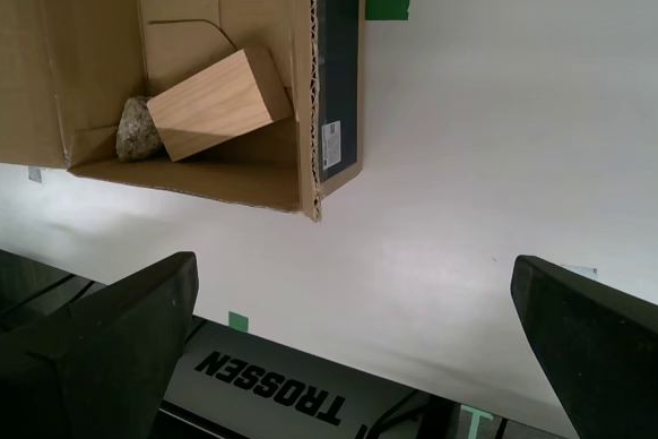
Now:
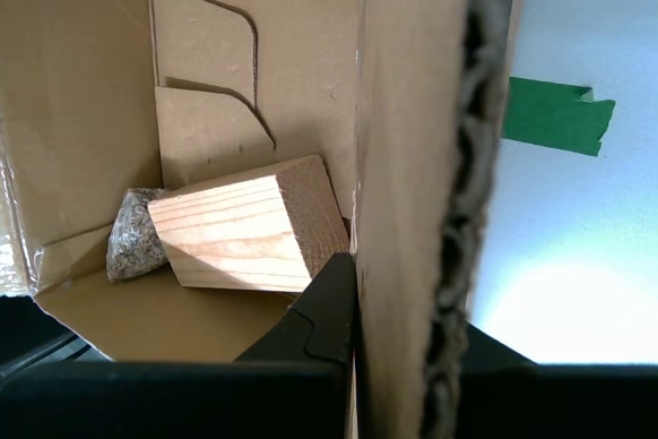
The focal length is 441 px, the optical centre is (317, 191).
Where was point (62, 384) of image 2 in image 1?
on the gripper
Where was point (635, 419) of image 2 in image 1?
on the gripper
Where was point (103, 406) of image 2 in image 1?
on the gripper
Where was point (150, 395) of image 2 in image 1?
on the gripper
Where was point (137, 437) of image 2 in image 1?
on the gripper
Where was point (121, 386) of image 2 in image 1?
on the gripper
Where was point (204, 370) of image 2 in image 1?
on the gripper
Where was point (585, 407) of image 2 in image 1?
on the gripper
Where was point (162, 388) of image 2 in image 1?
on the gripper
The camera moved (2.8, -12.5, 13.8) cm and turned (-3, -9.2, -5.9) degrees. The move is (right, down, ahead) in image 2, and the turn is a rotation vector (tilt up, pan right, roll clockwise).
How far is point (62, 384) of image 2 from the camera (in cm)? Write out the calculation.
Match in image 1: it moves with the camera, so can't triangulate
Depth ≈ 3.4 cm
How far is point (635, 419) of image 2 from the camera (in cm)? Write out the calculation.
Match in image 1: it moves with the camera, so can't triangulate
Depth ≈ 3.5 cm
